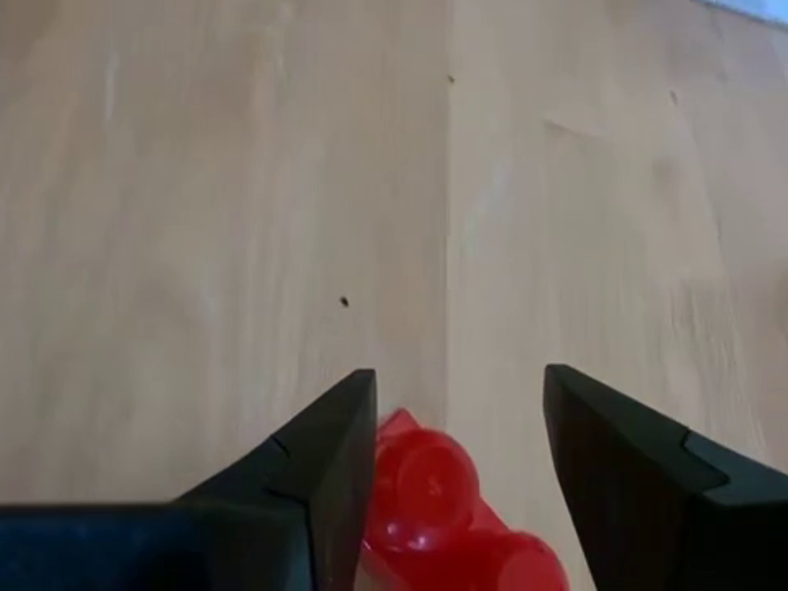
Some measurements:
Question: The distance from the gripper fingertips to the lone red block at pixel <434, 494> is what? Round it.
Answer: ~0.03m

